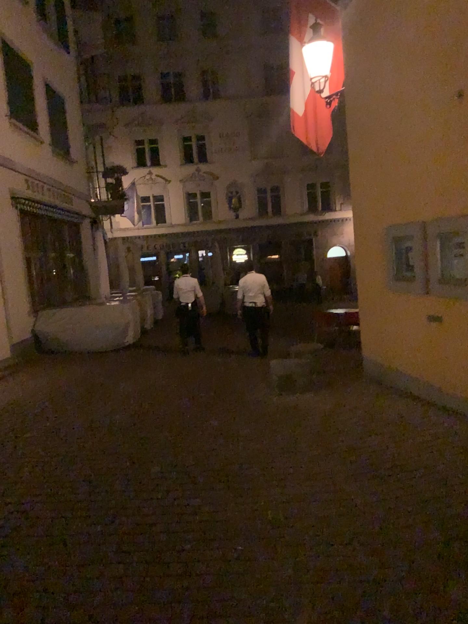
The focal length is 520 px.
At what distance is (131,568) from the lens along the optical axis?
2611mm

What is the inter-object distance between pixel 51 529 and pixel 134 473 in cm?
84

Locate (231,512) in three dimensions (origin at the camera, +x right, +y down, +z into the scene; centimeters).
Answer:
(-1, 125, 314)

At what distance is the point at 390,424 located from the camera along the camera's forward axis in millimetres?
4508

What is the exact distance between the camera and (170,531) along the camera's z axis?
294 centimetres

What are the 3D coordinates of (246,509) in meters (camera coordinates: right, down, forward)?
(0.08, 1.25, 3.17)

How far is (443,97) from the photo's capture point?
176 inches

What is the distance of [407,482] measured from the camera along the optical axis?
3385mm

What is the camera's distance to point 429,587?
232 centimetres

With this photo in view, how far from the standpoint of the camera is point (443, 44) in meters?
4.36

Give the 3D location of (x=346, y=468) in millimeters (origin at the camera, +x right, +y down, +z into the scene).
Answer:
(806, 1160, 3695)

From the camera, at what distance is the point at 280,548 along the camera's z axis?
2.70 metres

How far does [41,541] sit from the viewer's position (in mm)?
2906

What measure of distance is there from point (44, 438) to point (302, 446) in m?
2.29
